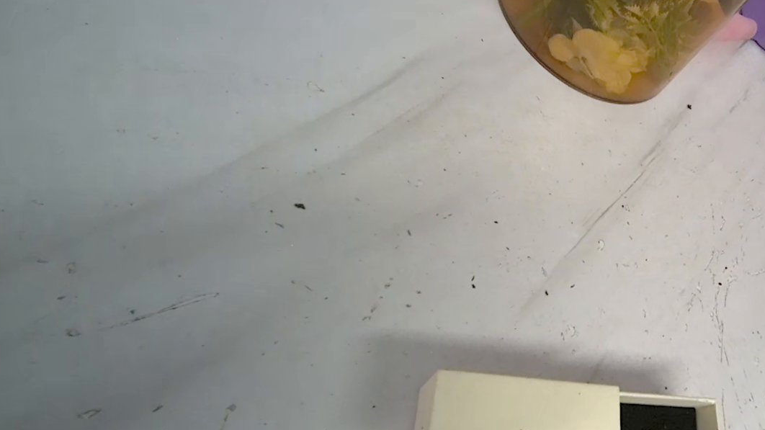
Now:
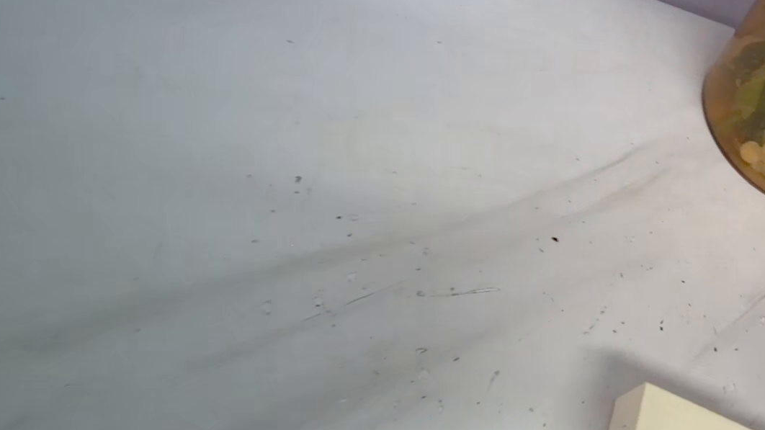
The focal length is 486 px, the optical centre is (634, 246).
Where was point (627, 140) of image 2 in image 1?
[393, 54]
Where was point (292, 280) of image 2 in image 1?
out of view
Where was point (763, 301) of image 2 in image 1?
[599, 223]
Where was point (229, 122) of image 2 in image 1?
out of view
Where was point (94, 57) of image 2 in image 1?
out of view
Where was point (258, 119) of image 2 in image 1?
out of view
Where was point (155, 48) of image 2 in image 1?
out of view
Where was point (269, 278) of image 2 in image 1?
out of view
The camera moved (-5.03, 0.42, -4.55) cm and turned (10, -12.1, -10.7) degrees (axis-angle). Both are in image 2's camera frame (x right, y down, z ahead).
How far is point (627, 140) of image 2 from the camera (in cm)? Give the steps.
In image 1: (393, 54)
Lens distortion: small, but non-square pixels can throw off triangulation
Depth by eye ≈ 34.5 cm
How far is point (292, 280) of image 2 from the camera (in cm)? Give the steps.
In image 1: out of view, so can't triangulate
Depth by eye ≈ 21.9 cm
